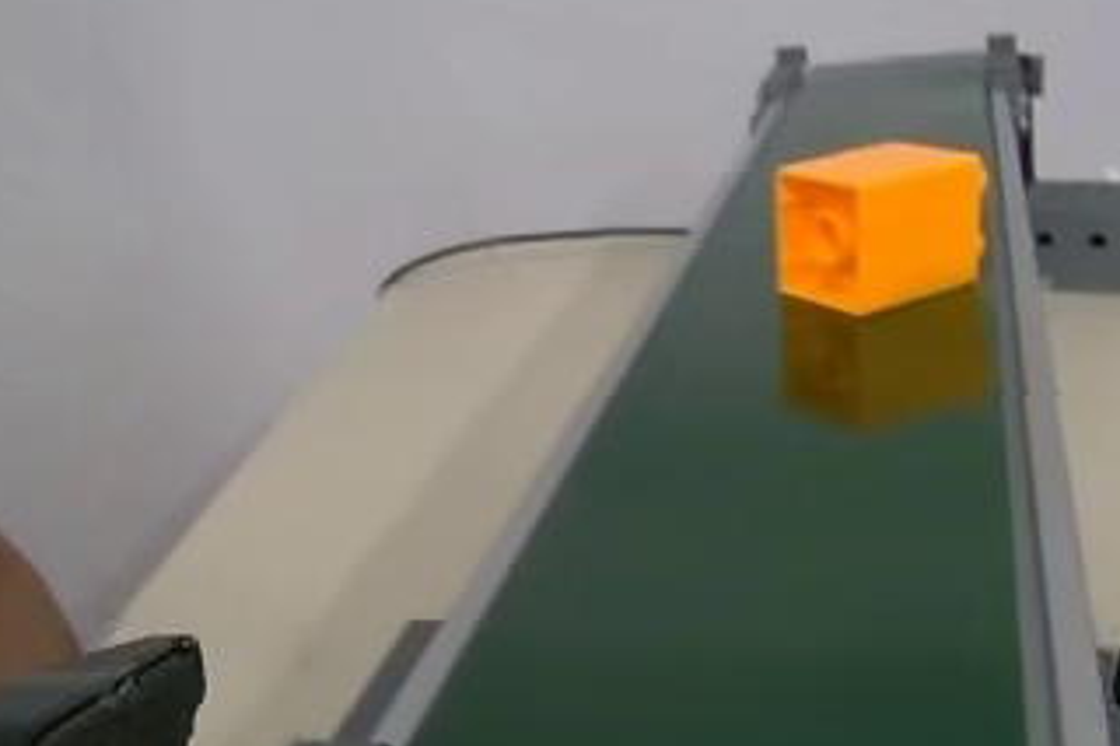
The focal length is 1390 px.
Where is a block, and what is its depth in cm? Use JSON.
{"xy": [880, 229], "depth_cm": 31.3}
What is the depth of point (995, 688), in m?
0.18
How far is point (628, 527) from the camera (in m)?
0.23
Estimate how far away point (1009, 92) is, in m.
0.57
